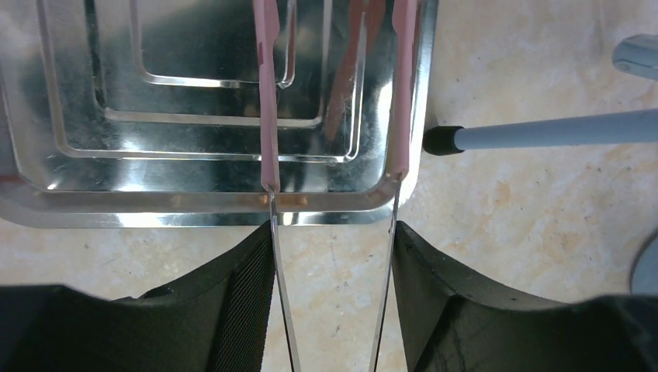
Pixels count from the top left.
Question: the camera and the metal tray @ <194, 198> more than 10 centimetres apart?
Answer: Yes.

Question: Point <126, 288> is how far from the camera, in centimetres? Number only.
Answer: 22

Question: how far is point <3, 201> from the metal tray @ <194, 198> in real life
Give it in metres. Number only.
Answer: 0.10

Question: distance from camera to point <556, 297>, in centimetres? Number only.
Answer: 30

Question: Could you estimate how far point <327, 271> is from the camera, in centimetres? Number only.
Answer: 25

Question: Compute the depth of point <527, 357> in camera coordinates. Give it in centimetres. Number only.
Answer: 5

